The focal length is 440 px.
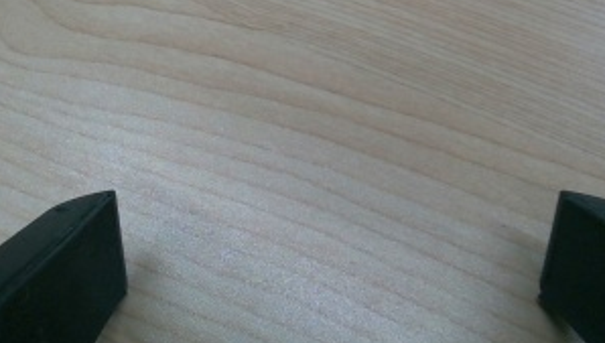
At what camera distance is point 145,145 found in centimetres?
11.3

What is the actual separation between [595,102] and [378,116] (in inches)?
2.35

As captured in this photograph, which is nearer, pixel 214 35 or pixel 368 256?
pixel 368 256

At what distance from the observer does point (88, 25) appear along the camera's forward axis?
0.132 meters

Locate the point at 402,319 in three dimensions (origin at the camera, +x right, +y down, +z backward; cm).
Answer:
(2.1, 3.2, -9.4)

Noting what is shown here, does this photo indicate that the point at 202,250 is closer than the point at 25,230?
No

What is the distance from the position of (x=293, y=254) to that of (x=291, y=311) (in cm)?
1.3

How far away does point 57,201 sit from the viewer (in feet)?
0.345

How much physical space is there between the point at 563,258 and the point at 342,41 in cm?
8.1

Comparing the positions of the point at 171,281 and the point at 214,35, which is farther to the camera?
the point at 214,35

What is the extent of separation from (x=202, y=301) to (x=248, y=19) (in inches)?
3.30

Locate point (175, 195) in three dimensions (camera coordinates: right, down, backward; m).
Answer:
(-0.031, 0.006, -0.106)

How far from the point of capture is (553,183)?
109mm

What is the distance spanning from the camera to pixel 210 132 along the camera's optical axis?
0.115 m

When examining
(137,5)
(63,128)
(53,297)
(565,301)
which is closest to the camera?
(53,297)

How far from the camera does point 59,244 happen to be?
0.211 feet

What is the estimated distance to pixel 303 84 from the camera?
12.2cm

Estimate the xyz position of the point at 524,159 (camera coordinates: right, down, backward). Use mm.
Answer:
(56, -3, -112)

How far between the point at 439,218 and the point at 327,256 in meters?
0.028

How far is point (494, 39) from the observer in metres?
0.131

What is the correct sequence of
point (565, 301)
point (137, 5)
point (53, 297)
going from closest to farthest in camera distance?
point (53, 297) < point (565, 301) < point (137, 5)

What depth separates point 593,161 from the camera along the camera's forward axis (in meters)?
0.112

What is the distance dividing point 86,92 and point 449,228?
0.333 ft
